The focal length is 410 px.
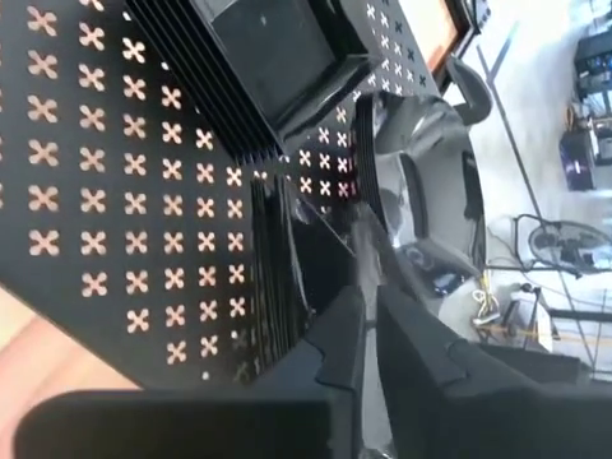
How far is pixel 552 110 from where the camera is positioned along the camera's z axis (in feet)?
11.25

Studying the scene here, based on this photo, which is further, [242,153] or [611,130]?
[611,130]

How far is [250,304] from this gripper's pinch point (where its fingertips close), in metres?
0.06

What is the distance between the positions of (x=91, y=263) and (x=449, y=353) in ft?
0.31

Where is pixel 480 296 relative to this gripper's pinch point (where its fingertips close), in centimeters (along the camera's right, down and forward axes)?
(101.1, 37.6, 226.3)

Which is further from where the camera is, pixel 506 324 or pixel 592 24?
pixel 592 24

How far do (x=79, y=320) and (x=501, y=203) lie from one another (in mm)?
2878

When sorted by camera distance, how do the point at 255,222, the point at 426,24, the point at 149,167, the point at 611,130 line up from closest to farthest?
the point at 149,167 < the point at 255,222 < the point at 426,24 < the point at 611,130

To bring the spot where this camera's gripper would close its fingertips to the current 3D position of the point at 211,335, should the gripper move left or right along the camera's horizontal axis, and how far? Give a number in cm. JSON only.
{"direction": "left", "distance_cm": 4.9}

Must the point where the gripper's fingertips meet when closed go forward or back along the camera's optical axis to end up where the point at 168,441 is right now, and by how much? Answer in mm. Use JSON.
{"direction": "back", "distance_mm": 72}

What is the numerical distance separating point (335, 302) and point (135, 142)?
7.7cm

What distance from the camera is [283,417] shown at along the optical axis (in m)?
0.04

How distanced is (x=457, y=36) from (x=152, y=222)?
55.3 cm

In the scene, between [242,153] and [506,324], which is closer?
[242,153]

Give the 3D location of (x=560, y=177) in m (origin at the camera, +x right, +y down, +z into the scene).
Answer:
(2.249, -0.457, 3.495)

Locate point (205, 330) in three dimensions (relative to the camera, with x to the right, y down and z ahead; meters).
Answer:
(-0.032, 0.033, 0.137)

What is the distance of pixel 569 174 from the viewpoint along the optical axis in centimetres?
364.3

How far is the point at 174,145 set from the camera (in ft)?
0.43

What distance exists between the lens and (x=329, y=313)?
3.35 inches

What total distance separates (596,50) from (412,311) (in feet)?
15.96

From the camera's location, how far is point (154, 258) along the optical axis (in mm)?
127

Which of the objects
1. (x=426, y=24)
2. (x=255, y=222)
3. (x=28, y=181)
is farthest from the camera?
(x=426, y=24)

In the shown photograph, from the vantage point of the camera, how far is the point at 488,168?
2.53 meters

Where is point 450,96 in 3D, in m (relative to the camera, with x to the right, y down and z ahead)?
(0.184, -0.169, 0.513)

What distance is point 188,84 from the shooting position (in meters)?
0.12

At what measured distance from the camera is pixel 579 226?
2709mm

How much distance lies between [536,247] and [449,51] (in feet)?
8.98
